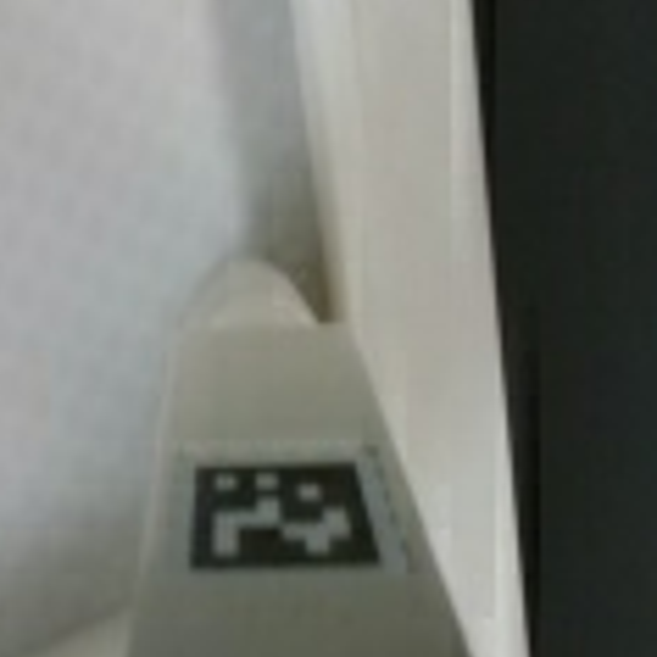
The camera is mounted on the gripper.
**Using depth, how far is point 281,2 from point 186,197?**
~0.029 meters

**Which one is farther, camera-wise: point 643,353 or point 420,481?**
Point 643,353

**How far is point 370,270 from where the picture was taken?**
~0.164 meters

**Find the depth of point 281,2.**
~0.181 meters

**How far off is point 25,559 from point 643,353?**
~0.139 meters

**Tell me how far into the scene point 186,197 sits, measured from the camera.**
~0.182 meters

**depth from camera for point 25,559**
~0.183 meters

